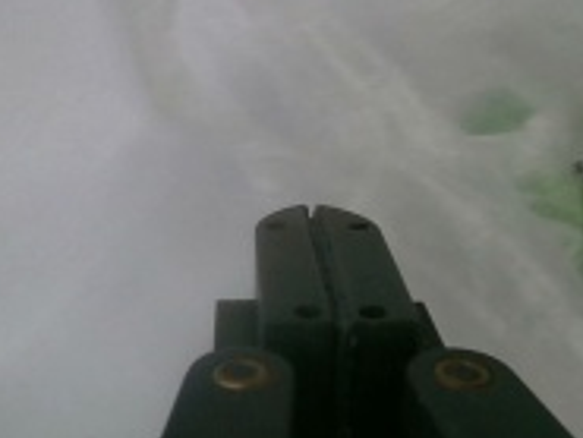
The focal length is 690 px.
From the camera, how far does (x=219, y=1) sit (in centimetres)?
15.8

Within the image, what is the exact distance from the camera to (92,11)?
0.152 metres

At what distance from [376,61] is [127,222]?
7.0 centimetres

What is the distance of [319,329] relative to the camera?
8.0cm

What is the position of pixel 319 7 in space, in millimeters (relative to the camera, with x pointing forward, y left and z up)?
(162, -6, 50)

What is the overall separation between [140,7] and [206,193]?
4.5 cm

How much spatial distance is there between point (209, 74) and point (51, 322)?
0.065 m

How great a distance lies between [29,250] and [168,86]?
0.047 m

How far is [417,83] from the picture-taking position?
166 millimetres

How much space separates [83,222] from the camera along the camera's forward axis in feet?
0.481

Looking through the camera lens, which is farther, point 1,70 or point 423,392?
point 1,70

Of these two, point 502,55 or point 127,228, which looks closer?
point 127,228

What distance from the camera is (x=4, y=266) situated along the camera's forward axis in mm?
142

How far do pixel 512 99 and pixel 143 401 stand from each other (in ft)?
0.363

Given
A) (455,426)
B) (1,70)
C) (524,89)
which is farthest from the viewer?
(524,89)

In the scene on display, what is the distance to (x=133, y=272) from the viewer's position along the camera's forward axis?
14.8 cm

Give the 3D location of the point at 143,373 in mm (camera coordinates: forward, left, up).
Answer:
(146, 32, -33)

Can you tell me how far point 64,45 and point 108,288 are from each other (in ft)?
0.180

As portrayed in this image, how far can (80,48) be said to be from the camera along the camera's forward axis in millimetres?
150

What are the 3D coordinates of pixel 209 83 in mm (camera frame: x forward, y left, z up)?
(155, 19, 31)

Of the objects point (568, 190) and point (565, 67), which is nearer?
point (568, 190)

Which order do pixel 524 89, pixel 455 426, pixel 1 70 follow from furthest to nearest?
pixel 524 89
pixel 1 70
pixel 455 426

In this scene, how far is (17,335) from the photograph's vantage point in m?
0.141
